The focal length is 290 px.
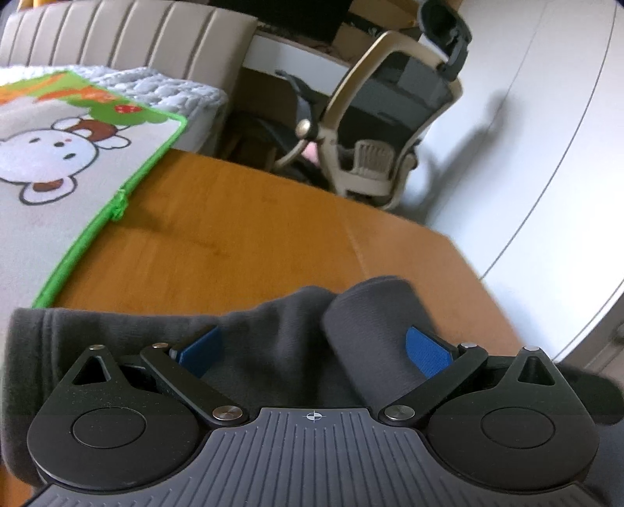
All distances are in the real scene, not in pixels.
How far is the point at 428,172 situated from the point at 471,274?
0.936 m

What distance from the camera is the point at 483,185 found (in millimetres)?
915

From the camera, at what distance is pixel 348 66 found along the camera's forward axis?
106.7 centimetres

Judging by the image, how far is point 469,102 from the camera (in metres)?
1.015

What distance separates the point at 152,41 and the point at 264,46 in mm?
472

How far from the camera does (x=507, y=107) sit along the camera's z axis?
81.2 cm

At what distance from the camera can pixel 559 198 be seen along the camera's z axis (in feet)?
1.990

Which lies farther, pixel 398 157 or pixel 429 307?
pixel 398 157

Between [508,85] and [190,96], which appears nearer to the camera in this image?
[190,96]

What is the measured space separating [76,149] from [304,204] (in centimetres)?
32.6

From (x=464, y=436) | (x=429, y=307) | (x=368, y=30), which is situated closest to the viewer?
(x=464, y=436)

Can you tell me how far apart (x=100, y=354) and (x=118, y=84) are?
887 millimetres

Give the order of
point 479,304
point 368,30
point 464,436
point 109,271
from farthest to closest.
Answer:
point 368,30, point 479,304, point 109,271, point 464,436

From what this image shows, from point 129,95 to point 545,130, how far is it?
1193mm

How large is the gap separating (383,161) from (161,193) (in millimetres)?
804

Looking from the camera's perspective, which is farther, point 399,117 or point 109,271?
point 399,117

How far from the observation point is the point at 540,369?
71 mm

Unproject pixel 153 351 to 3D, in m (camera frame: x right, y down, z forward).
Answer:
(-0.055, 0.032, 0.086)

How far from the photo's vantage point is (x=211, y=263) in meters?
0.233

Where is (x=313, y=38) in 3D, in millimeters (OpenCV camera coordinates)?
(1, -1173, 1239)

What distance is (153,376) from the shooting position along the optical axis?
0.077 metres

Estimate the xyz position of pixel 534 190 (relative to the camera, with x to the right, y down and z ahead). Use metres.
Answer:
(0.685, -0.209, 0.699)

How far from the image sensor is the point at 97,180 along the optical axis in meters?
0.237
